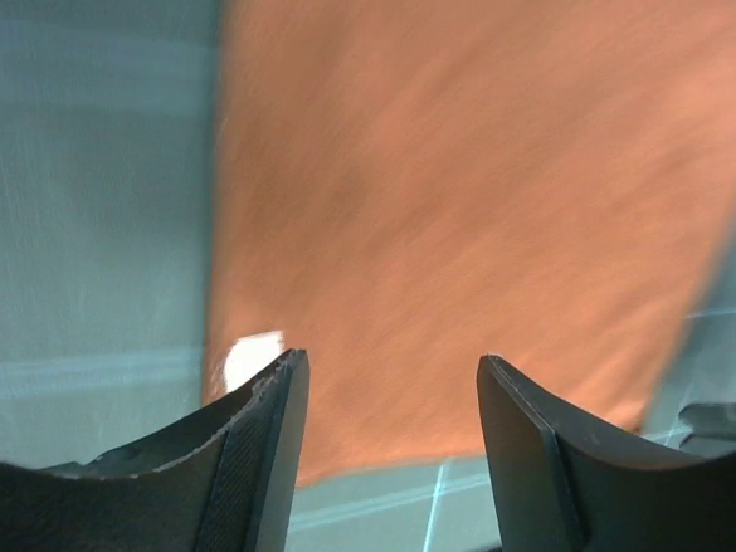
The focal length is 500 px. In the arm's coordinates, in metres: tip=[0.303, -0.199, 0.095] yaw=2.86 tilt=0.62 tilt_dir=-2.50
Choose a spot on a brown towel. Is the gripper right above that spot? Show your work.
Brown towel: pixel (457, 181)
Going straight down, the gripper lands at: (323, 283)
Gap right in the picture ≈ 0.062 m
Gap up in the picture ≈ 0.041 m
Picture right, in the arm's axes = (cos(yaw), sin(yaw)) = (cos(2.86), sin(2.86)) = (-0.961, 0.278)
Picture up, in the arm's axes = (-sin(yaw), cos(yaw)) = (-0.278, -0.961)
Move = gap right * picture right + gap up * picture up = 0.062 * (-0.961, 0.278) + 0.041 * (-0.278, -0.961) = (-0.071, -0.022) m
Target = tip + move = (0.303, -0.199) + (-0.071, -0.022) = (0.232, -0.221) m
Distance to move = sqrt((-0.071)^2 + (-0.022)^2) = 0.074 m
Lined up (within 0.02 m)? 0.074 >= 0.02, so no
